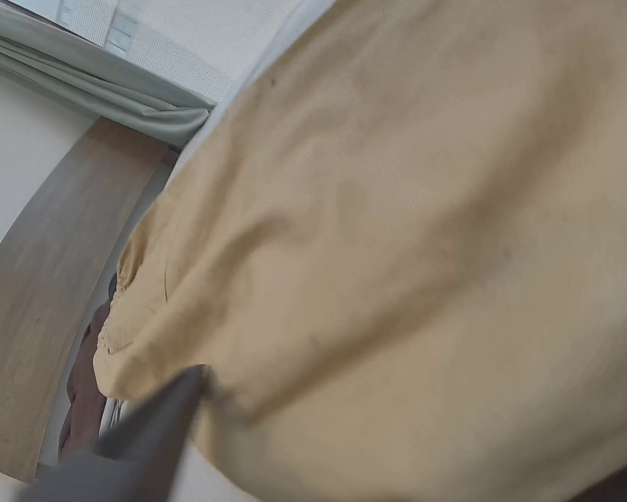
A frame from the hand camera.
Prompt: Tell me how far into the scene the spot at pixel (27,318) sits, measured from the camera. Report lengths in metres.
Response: Close to 0.565 metres.

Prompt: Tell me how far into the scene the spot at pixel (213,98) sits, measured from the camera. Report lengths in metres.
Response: Close to 1.119 metres.

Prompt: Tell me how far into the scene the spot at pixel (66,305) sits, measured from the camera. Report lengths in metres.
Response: Close to 0.667 metres.

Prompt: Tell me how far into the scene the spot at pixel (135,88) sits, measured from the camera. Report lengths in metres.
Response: Close to 0.886 metres.

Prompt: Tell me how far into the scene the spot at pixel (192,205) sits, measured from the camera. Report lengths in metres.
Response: Close to 0.191 metres.

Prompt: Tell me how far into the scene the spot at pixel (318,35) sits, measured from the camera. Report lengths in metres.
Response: Close to 0.160 metres.

